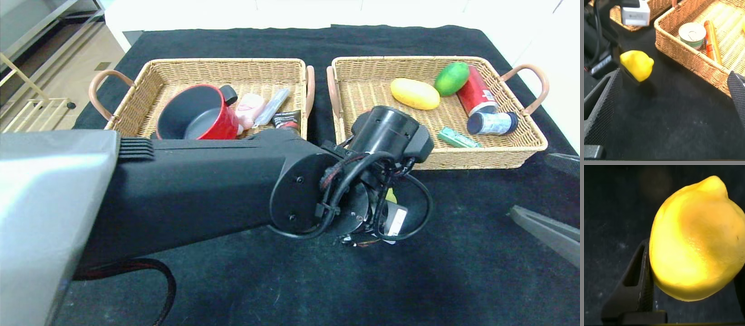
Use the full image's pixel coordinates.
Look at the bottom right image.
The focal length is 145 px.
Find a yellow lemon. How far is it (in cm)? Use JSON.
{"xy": [699, 236], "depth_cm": 7.3}
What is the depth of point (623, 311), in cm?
6.8
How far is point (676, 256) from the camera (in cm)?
7.8
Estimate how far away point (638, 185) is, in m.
0.127
